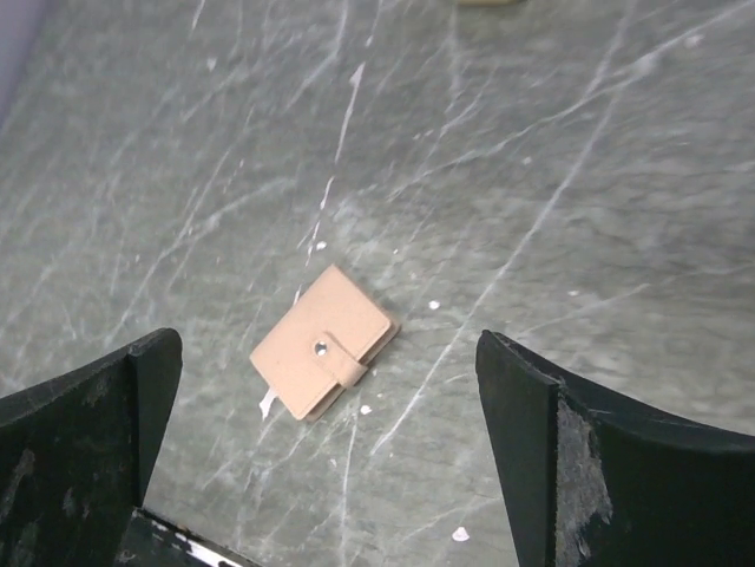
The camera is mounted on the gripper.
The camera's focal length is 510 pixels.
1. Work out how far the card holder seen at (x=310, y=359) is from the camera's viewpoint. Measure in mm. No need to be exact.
397 millimetres
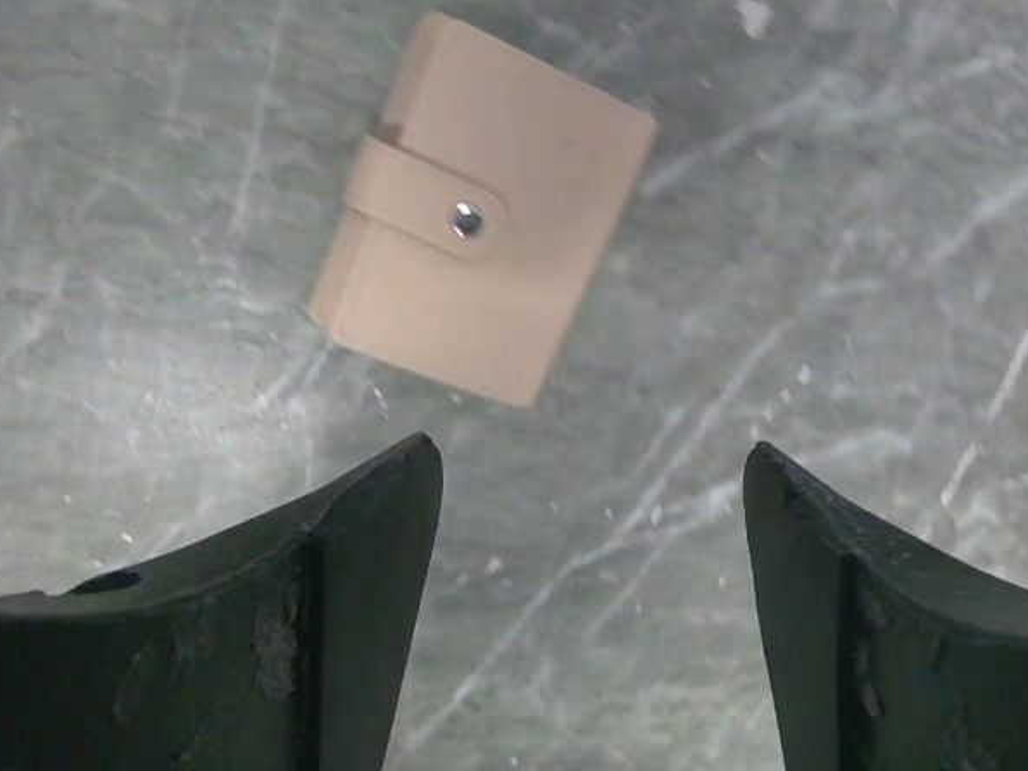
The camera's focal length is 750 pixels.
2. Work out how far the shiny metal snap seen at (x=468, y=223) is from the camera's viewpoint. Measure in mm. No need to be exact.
229 millimetres
